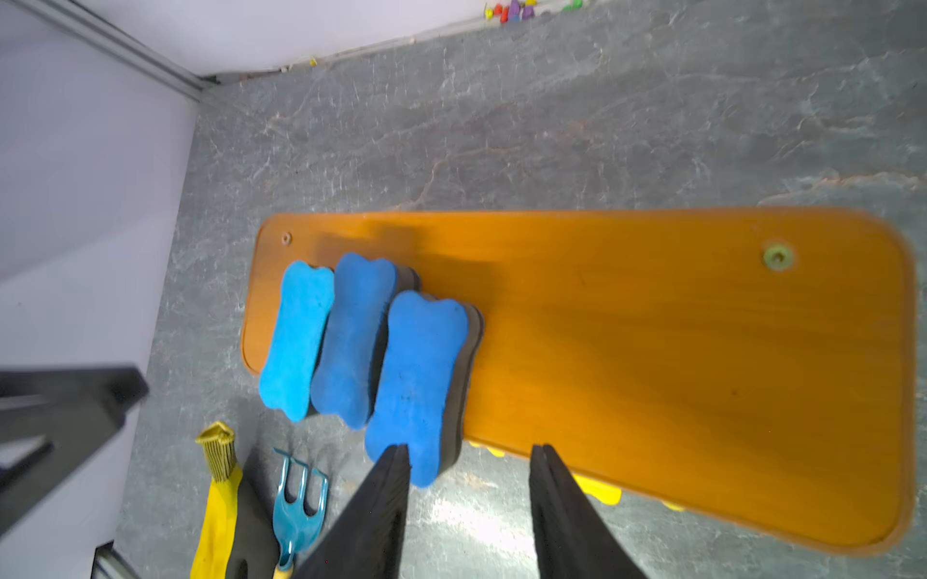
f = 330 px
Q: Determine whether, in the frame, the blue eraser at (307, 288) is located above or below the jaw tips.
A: Above
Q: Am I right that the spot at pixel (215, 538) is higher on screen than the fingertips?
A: Nope
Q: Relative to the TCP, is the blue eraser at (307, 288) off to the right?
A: Nope
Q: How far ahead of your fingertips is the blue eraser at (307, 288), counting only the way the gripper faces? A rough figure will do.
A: 8 centimetres
